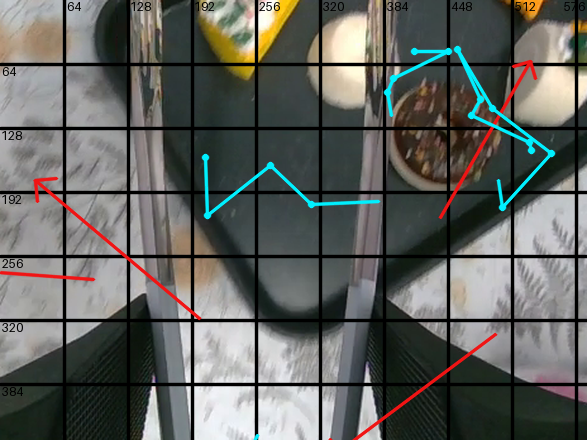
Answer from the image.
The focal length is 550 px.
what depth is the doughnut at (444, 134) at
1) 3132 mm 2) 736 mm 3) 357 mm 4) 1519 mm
3

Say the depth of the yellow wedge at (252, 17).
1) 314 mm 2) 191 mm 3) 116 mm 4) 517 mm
1

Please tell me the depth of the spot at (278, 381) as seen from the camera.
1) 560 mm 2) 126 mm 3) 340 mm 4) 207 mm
3

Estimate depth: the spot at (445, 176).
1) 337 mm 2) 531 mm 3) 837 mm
1

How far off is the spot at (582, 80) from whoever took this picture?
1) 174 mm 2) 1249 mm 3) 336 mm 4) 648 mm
3

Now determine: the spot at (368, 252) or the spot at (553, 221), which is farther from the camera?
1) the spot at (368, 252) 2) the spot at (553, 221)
2

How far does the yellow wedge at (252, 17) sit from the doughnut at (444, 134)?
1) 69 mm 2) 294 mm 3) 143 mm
3

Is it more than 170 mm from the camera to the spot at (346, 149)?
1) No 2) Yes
2

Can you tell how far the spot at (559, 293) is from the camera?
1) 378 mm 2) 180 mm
1

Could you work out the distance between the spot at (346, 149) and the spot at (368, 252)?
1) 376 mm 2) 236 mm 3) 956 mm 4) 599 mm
2

